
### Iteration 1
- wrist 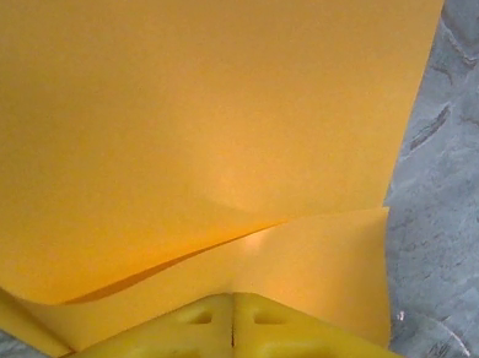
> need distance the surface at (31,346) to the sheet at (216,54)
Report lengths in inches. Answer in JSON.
{"answer_in": 1.9}
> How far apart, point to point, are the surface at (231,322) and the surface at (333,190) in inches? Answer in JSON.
{"answer_in": 1.7}
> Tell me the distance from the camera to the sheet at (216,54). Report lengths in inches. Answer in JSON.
{"answer_in": 2.8}
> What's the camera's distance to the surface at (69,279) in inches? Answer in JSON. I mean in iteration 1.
{"answer_in": 2.6}
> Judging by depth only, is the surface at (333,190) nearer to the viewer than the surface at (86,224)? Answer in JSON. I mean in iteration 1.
{"answer": false}

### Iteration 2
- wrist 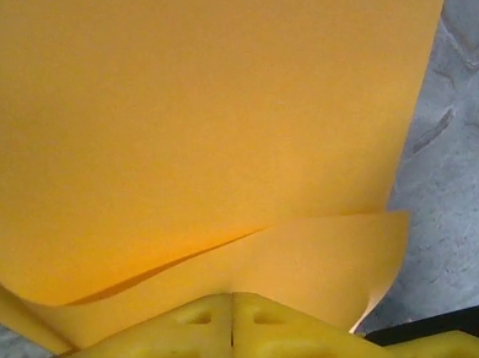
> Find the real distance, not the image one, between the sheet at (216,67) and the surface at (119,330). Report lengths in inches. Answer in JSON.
{"answer_in": 1.7}
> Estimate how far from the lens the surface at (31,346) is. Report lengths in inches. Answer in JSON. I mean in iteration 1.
{"answer_in": 2.6}

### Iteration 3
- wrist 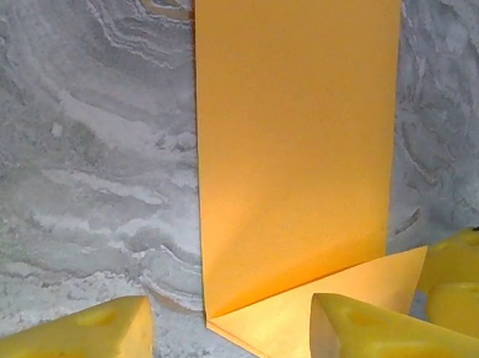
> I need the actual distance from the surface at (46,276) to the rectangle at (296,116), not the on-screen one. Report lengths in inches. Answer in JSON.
{"answer_in": 3.5}
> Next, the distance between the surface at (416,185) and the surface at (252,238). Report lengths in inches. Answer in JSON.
{"answer_in": 4.3}
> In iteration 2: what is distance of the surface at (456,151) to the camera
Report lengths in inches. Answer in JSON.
{"answer_in": 6.3}
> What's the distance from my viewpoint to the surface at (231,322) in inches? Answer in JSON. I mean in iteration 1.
{"answer_in": 3.1}
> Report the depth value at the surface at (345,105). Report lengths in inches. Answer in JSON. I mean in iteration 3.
{"answer_in": 6.8}
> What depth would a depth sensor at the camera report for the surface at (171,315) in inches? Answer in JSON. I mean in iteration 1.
{"answer_in": 3.2}
